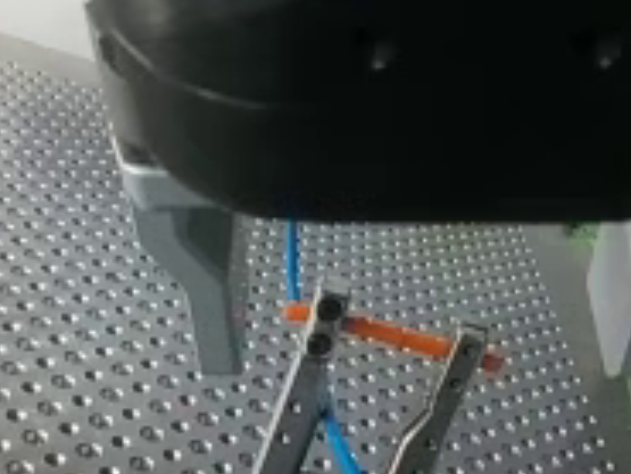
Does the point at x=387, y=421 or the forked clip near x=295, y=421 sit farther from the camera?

the point at x=387, y=421

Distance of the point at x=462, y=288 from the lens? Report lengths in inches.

24.8 in

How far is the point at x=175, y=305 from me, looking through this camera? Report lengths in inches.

19.9 in

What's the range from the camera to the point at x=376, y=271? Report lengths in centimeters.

61.5 cm

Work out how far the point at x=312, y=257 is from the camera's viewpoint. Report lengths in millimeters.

605 mm

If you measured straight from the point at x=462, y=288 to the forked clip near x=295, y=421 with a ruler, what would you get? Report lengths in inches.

17.9 in

